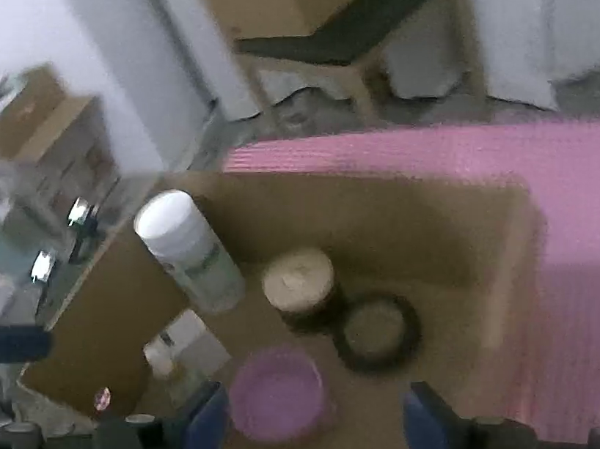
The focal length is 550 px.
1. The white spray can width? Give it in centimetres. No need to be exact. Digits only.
5
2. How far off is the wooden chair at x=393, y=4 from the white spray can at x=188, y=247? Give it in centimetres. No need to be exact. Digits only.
76
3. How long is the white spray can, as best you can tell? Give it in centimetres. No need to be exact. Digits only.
12
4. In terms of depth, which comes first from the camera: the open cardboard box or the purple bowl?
open cardboard box
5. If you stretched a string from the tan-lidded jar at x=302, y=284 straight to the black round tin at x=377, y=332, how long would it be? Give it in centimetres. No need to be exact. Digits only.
7
